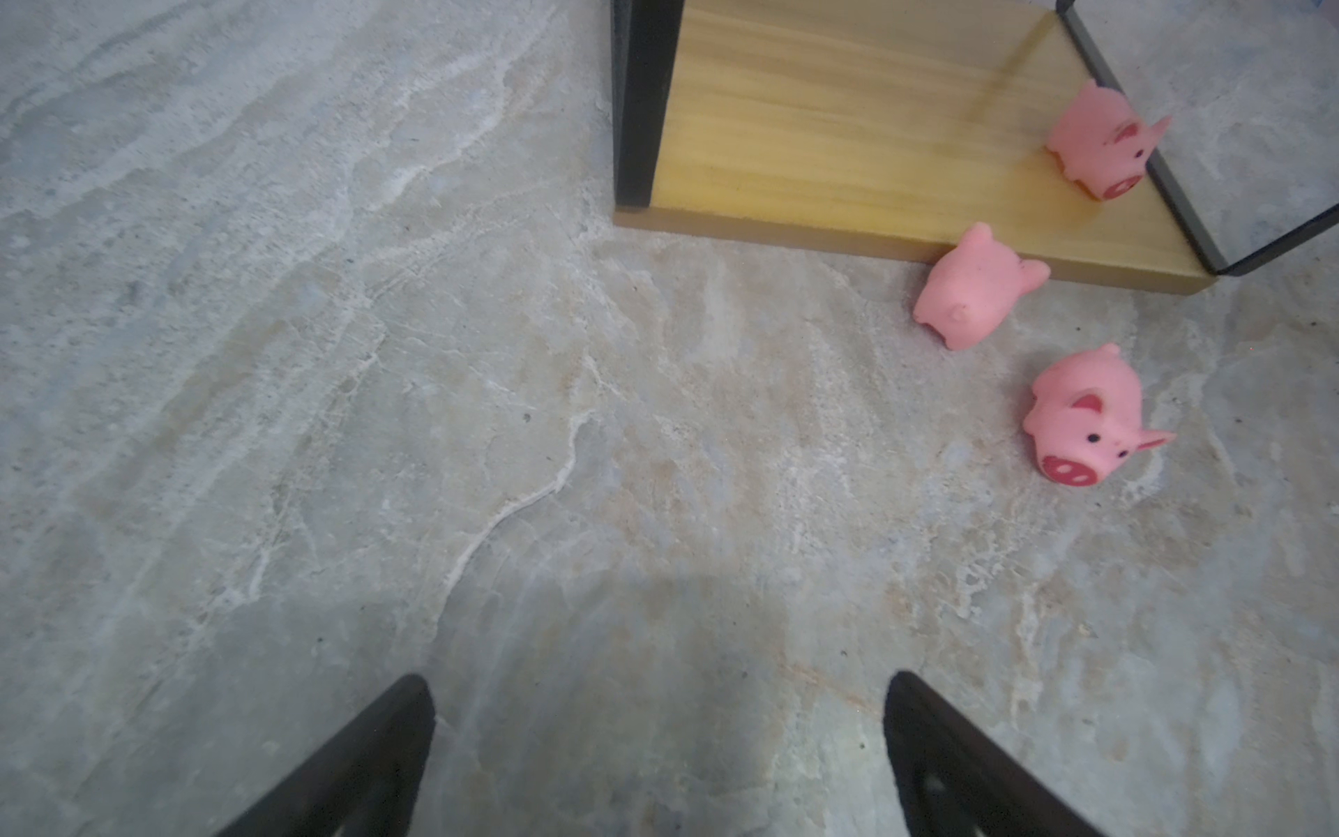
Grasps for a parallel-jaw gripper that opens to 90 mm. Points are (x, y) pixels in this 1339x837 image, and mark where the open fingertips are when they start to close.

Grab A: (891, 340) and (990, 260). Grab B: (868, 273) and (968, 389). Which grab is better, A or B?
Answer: A

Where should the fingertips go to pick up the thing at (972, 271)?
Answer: [[902, 255], [1003, 357]]

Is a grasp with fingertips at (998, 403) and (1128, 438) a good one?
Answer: Yes

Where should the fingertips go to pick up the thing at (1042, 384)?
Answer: [[1019, 359], [1119, 483]]

